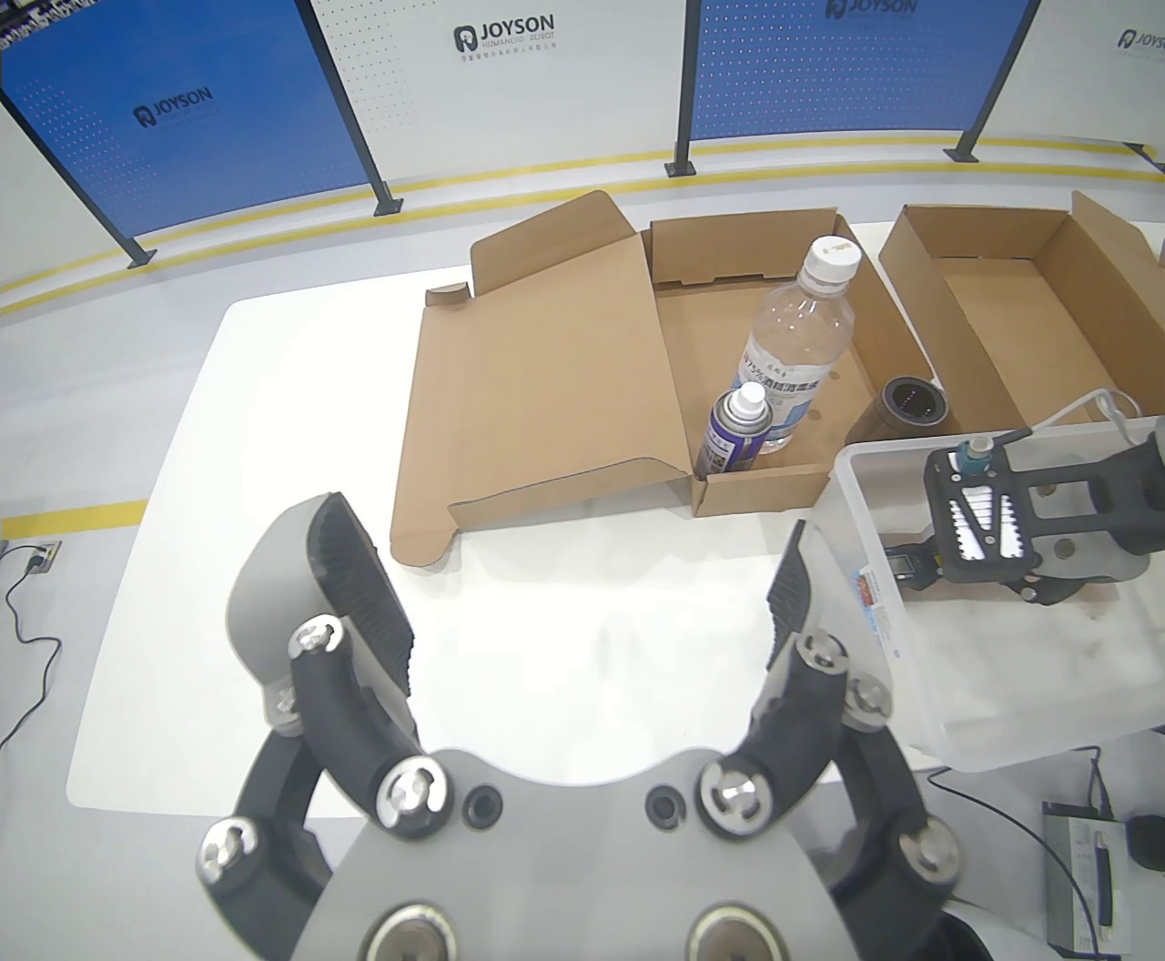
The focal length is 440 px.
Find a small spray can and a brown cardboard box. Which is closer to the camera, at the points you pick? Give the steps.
Small spray can: at (742, 415), depth: about 30.3 cm
Brown cardboard box: at (1025, 308), depth: about 45.7 cm
Depths: 30.3 < 45.7
Closer to the camera: small spray can
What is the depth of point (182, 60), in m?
1.566
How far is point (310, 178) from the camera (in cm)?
207.2
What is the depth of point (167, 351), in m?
1.827
